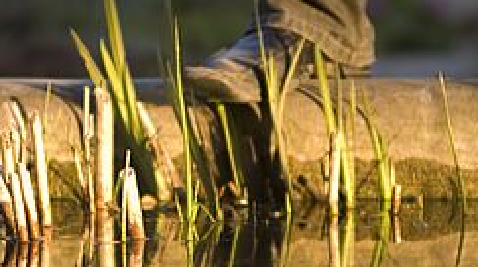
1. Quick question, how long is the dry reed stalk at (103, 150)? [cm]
around 16.7 cm
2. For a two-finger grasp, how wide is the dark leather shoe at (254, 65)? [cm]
around 9.3 cm
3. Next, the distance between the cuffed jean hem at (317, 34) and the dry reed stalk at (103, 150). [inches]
around 13.8 in
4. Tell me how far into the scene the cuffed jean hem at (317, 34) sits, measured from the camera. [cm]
around 434.1 cm
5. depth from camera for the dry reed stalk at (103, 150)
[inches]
around 166.8 in
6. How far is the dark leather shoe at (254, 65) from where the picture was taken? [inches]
around 170.3 in
